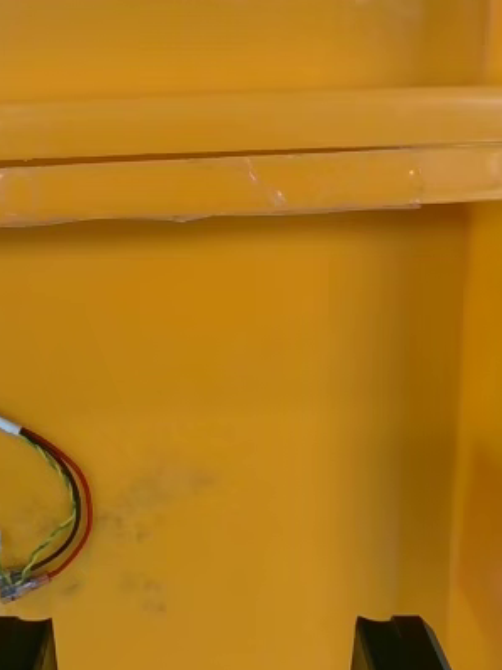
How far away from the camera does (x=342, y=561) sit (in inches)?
11.44

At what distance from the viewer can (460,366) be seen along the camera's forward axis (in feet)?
0.88

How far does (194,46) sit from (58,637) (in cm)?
24.9

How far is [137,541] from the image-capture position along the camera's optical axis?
27.8 centimetres

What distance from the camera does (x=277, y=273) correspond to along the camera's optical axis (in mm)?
254

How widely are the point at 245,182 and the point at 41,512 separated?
170 millimetres

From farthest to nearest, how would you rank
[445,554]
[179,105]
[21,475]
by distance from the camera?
[445,554] → [21,475] → [179,105]

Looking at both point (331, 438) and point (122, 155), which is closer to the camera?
point (122, 155)

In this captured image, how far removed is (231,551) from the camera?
28.4cm

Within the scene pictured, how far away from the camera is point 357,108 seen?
0.580ft

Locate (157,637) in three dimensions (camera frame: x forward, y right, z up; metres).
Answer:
(0.292, -0.041, -0.132)

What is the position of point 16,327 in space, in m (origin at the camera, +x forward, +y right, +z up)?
(0.249, -0.090, 0.003)

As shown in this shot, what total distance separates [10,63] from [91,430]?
140mm

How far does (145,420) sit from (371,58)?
0.524 ft

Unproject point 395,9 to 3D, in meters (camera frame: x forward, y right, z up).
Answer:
(0.232, 0.050, 0.114)

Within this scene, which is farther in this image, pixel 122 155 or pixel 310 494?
pixel 310 494

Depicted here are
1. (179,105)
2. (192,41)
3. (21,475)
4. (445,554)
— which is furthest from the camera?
(445,554)

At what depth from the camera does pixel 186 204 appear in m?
0.18

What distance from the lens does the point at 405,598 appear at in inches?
11.76

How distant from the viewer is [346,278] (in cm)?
25.7

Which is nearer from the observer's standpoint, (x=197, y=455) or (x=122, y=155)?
(x=122, y=155)

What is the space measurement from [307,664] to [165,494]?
0.347 feet

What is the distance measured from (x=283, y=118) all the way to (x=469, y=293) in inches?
4.70
